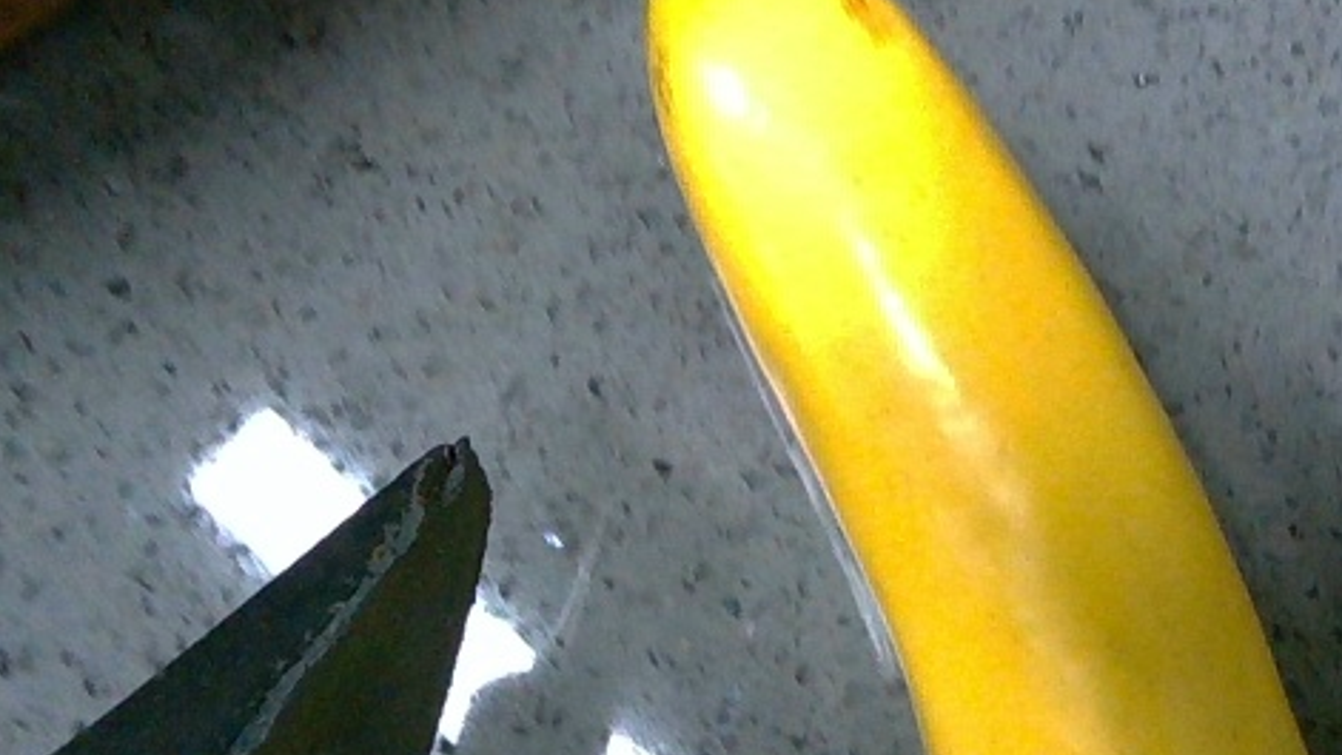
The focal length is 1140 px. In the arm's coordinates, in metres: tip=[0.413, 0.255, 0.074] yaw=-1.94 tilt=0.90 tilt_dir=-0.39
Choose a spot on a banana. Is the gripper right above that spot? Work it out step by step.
Banana: at (953, 374)
Going straight down, the gripper lands at: (895, 486)
Error right in the image ≈ 0.006 m
Error up in the image ≈ 0.011 m
Image right, in the arm's axes = (cos(yaw), sin(yaw)) = (cos(-1.94), sin(-1.94)) = (-0.361, -0.933)
Image up, in the arm's axes = (-sin(yaw), cos(yaw)) = (0.933, -0.361)
Move = error right * image right + error up * image up = 0.006 * (-0.361, -0.933) + 0.011 * (0.933, -0.361) = (0.008, -0.010) m
Goal = tip + move = (0.413, 0.255) + (0.008, -0.010) = (0.421, 0.245) m
Length of the move = sqrt(0.008^2 + (-0.010)^2) = 0.013 m
Lined up (within 0.02 m)? 0.013 < 0.02, so yes
